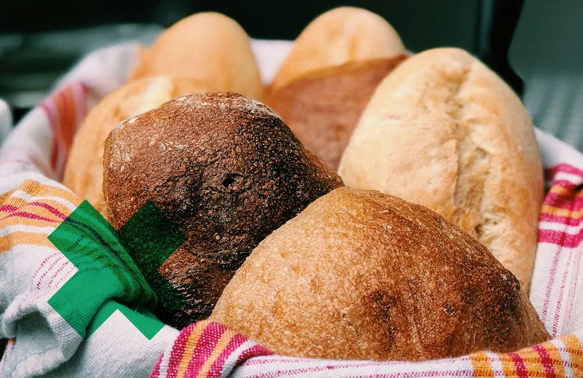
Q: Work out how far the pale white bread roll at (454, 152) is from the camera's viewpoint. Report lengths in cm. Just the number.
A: 35.1
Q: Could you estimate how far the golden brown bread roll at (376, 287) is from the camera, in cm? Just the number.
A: 26.4
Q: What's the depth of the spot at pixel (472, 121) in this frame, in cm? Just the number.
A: 36.5
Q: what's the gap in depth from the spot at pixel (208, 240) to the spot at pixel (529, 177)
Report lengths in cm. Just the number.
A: 6.3
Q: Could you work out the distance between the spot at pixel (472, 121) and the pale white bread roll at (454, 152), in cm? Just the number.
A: 2.2
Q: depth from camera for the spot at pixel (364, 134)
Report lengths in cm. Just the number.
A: 36.5
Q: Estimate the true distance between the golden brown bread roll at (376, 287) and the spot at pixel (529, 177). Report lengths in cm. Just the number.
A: 12.6
